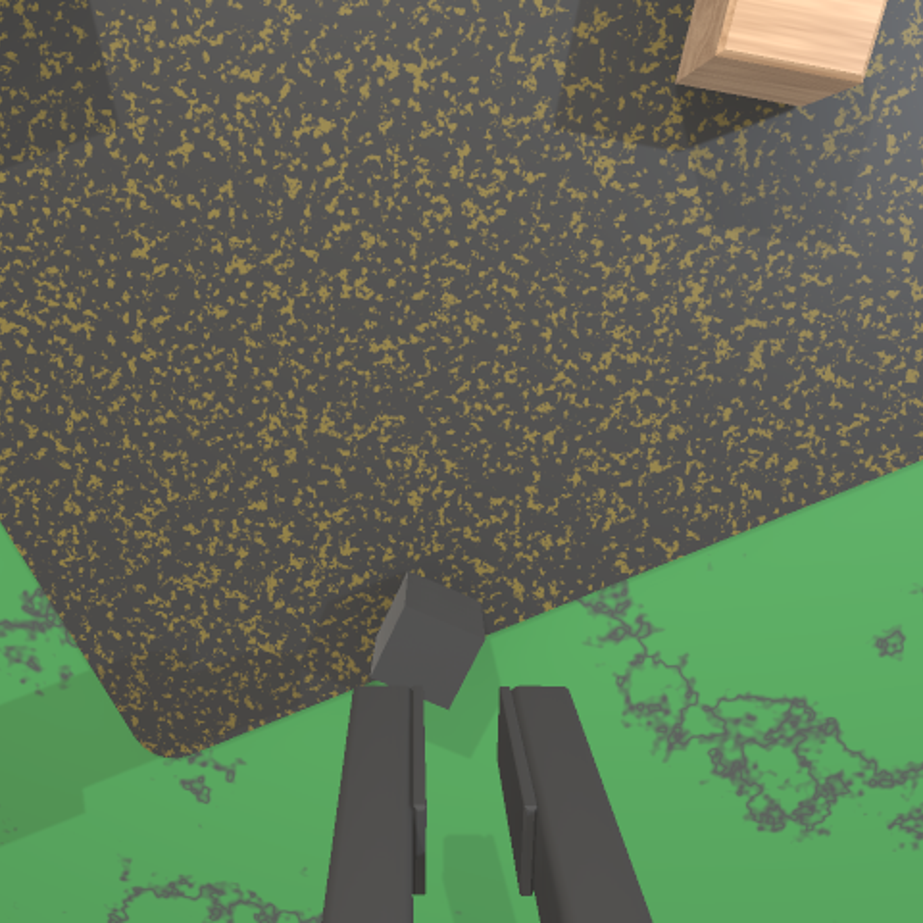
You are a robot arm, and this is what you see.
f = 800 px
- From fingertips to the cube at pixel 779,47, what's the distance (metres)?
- 0.147 m
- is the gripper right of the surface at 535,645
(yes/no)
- No
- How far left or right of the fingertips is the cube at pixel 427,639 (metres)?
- 0.006 m left
